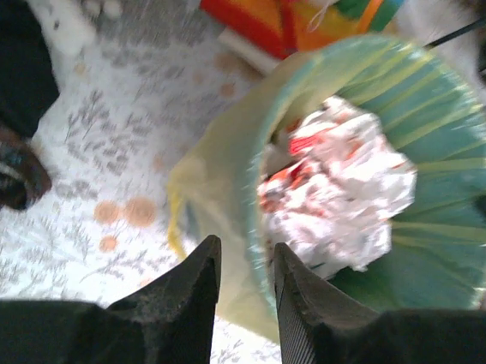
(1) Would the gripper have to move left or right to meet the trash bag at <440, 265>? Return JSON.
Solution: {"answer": "right"}
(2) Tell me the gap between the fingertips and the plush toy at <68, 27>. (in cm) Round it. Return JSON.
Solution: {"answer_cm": 37}
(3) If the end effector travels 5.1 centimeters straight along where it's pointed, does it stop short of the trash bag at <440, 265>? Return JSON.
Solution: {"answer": true}
